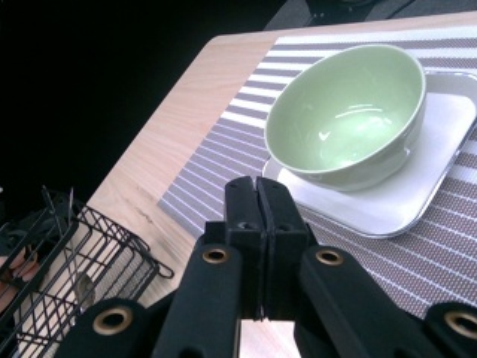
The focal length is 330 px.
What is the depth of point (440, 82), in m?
0.27
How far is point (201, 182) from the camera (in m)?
0.41
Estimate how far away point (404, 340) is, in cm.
4.9
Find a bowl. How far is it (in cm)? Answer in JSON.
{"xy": [345, 123], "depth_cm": 29.9}
